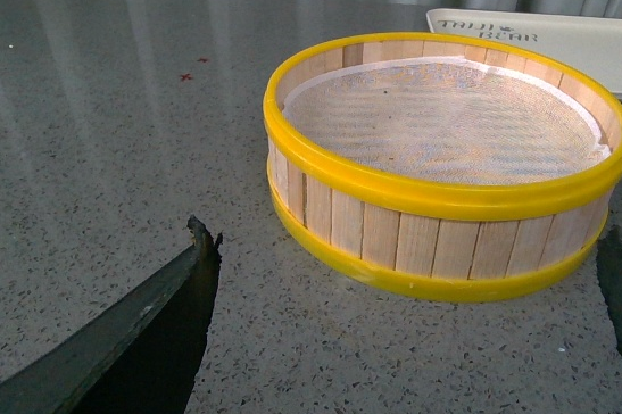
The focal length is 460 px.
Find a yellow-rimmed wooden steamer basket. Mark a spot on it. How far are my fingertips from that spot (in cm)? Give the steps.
Where the fingertips would meet: pixel (403, 253), depth ~ 10.2 cm
Yellow-rimmed wooden steamer basket: pixel (411, 236), depth ~ 20.6 cm
Ahead = object depth - fingertip depth = 20.6 - 10.2 = 10.4 cm
Right of the fingertips ~ 1.3 cm
Down from the fingertips ~ 1.4 cm
Straight-line distance = sqrt(ahead**2 + right**2 + down**2) = sqrt(10.4**2 + 1.3**2 + 1.4**2) = 10.6 cm
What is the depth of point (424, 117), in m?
0.329
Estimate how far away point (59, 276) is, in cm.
22.7
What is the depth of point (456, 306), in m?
0.223
